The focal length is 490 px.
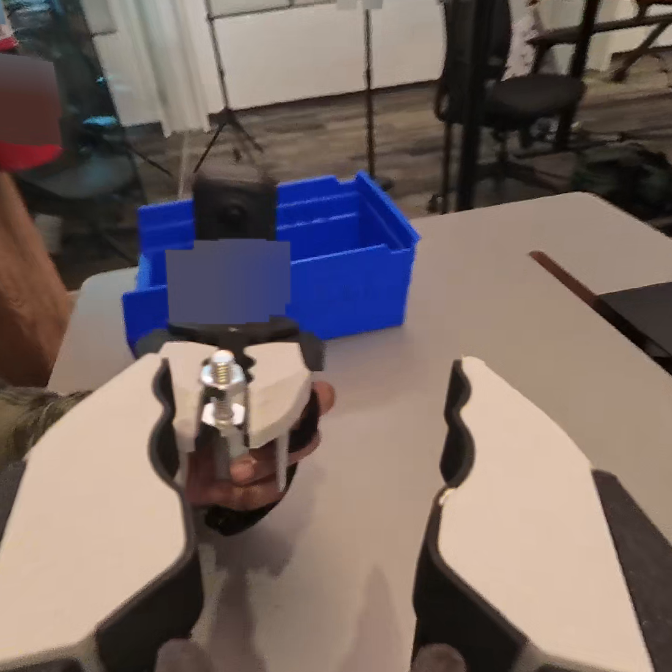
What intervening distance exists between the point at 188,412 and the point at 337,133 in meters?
4.262

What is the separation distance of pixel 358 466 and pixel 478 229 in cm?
46.4

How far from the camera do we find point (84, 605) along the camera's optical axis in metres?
0.059

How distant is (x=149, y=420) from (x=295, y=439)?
15.1 centimetres

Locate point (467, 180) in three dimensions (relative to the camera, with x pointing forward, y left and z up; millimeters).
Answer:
(1373, -342, 397)

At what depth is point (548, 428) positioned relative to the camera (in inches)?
3.92

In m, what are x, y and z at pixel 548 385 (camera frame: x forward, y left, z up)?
(0.452, -0.191, -0.048)

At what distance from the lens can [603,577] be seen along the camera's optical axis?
0.223ft

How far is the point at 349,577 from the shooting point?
311 millimetres

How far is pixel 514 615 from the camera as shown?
0.062 m

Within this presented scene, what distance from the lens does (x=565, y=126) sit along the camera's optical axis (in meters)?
3.215

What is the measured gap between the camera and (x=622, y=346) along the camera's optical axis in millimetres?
492

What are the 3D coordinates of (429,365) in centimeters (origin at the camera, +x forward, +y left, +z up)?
(48.6, -9.0, -3.2)

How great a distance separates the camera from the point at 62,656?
54mm

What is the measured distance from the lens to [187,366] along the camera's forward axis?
207mm
